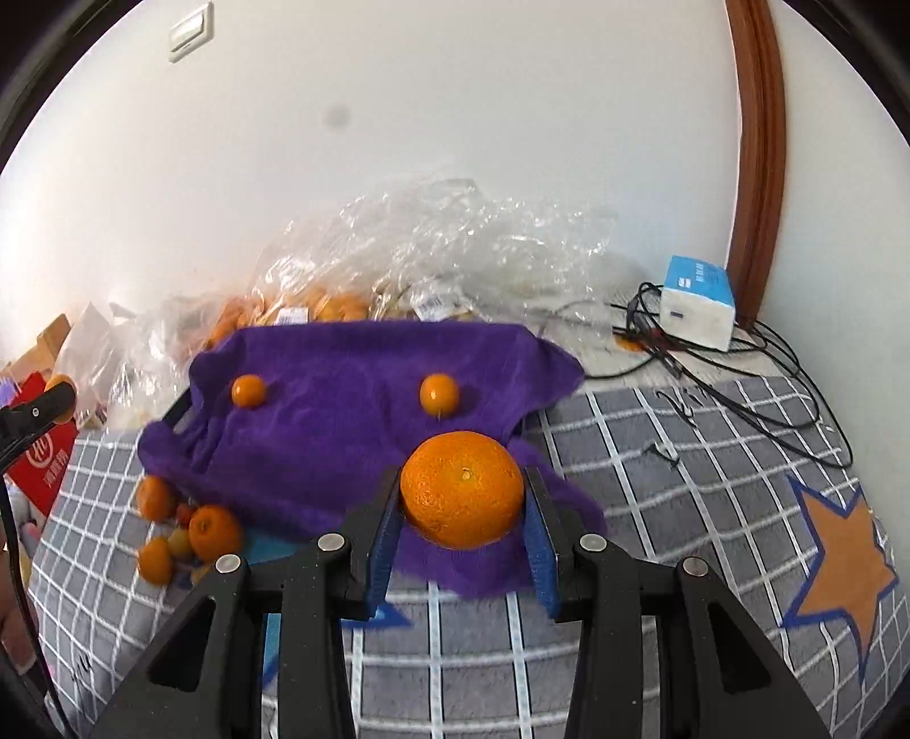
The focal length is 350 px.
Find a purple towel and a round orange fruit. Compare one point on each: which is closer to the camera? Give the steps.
Purple towel: pixel (342, 414), depth ~ 28.1 cm
Round orange fruit: pixel (462, 486), depth ~ 9.8 cm
Compare the depths: 9.8 < 28.1
Answer: round orange fruit
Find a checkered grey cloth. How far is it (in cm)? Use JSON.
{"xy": [475, 668], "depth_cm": 13.5}
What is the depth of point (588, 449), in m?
0.236
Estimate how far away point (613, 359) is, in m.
0.318
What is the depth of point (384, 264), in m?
0.396
